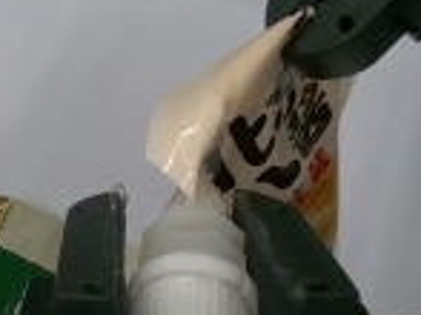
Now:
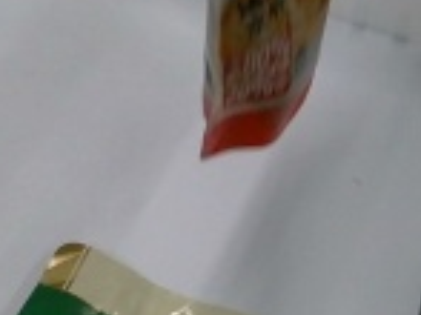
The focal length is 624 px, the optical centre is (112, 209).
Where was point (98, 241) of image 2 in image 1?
[23, 192]
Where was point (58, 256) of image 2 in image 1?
out of view
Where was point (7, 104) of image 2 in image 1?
out of view
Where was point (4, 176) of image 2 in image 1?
out of view
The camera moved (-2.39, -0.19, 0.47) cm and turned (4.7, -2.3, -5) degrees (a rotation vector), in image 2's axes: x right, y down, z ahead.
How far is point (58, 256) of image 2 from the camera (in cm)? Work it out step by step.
Match in image 1: out of view, so can't triangulate
Depth by eye ≈ 28.0 cm
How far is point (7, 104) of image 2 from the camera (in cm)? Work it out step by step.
Match in image 1: out of view, so can't triangulate
Depth by eye ≈ 35.9 cm
